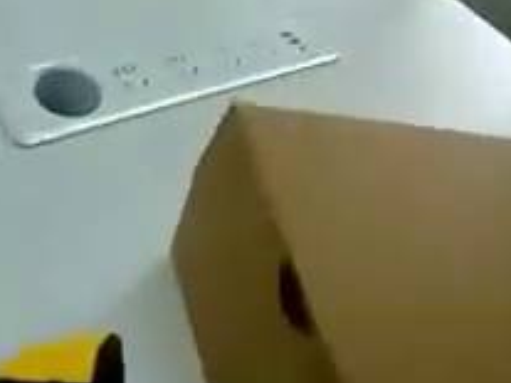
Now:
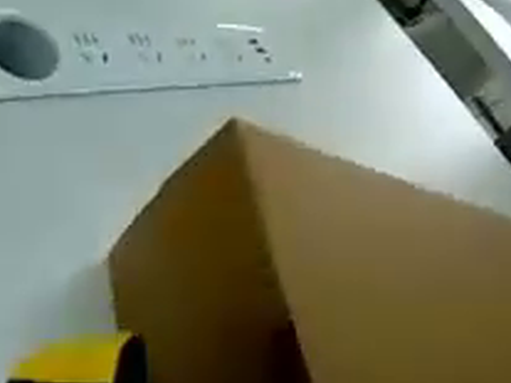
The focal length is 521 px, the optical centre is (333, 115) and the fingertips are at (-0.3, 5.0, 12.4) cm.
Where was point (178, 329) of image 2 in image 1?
[227, 303]
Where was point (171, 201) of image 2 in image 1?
[201, 190]
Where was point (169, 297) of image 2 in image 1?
[215, 275]
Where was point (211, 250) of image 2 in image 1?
[236, 227]
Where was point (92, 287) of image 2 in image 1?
[162, 278]
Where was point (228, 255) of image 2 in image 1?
[248, 229]
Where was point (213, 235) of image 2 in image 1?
[234, 213]
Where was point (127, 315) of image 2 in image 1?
[190, 292]
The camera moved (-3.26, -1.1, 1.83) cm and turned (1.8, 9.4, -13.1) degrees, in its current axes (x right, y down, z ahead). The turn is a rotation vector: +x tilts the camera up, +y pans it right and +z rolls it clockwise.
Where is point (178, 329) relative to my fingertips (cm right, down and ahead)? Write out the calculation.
Same point in image 1: (227, 303)
Lens distortion: significant, but it mostly cancels in the depth
Corrected for the turn = (227, 303) rotated by (-1.8, -9.4, 13.1) degrees = (87, 292)
Disparity in x = 87 - 178 = -91 px
Pixels from centre = 87 - 333 = -246 px
Depth = (focal length * move right - pixels from centre * move ahead) / disparity = (521 * (-3.26) - (-246) * 1.83) / (-91) = (-1698.46 - (-450.18)) / (-91) = -1248.28 / (-91) = 13.7 cm
Right of the camera ~ -4.5 cm
Down from the camera ~ 6.2 cm
Offset = (right, down, depth) - fingertips = (-4.5, 6.2, 13.7) - (-0.3, 5.0, 12.4) = (-4.2, 1.2, 1.3) cm
Between the fingers? maybe
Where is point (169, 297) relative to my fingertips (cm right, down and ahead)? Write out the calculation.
Same point in image 1: (215, 275)
Lens distortion: significant, but it mostly cancels in the depth
Corrected for the turn = (215, 275) rotated by (-1.8, -9.4, 13.1) degrees = (81, 260)
Disparity in x = 81 - 169 = -88 px
Pixels from centre = 81 - 333 = -252 px
Depth = (focal length * move right - pixels from centre * move ahead) / disparity = (521 * (-3.26) - (-252) * 1.83) / (-88) = (-1698.46 - (-461.16)) / (-88) = -1237.3 / (-88) = 14.1 cm
Right of the camera ~ -4.8 cm
Down from the camera ~ 5.4 cm
Offset = (right, down, depth) - fingertips = (-4.8, 5.4, 14.1) - (-0.3, 5.0, 12.4) = (-4.5, 0.4, 1.7) cm
Between the fingers? no
